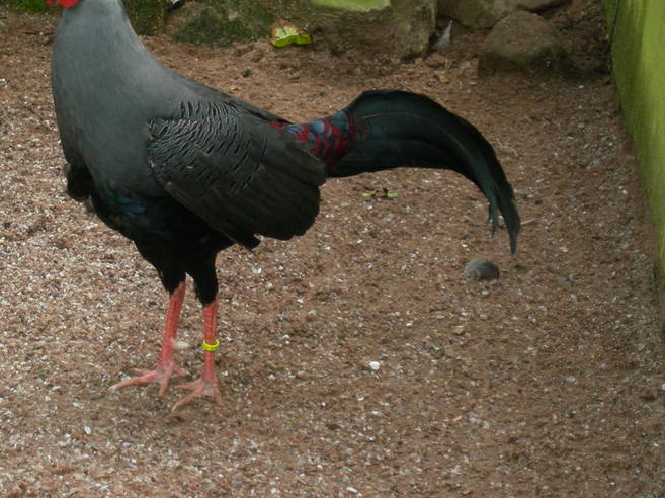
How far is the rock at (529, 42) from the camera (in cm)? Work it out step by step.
Edge pixels: (478, 51), (567, 51)
Actual span ≈ 11.4 cm
Apparent span = 567 - 478 = 89 px
Focal length ≈ 3760 px
Distance from the camera = focal length · actual span / apparent span = 3760 · 11.4 / 89 = 481.6 cm
